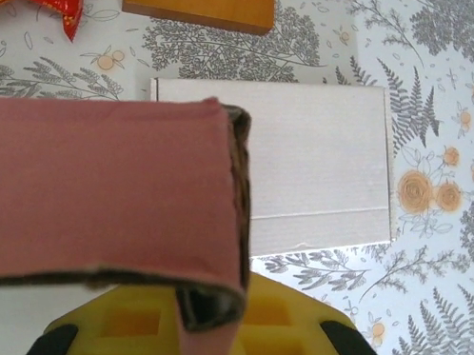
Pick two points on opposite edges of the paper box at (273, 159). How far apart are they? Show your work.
True span: about 12.6 cm
Endpoints: (273, 83), (273, 253)
Span in the image = 253 - 83 = 170 px
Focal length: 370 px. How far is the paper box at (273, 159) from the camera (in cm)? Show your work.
Distance = focal length * true span / span in the image = 370 * 12.6 / 170 = 27.4 cm
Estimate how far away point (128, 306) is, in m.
0.071
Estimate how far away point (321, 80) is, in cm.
32.9
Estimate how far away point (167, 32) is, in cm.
29.4
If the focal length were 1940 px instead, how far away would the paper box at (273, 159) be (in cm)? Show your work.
Distance = focal length * true span / span in the image = 1940 * 12.6 / 170 = 143.8 cm
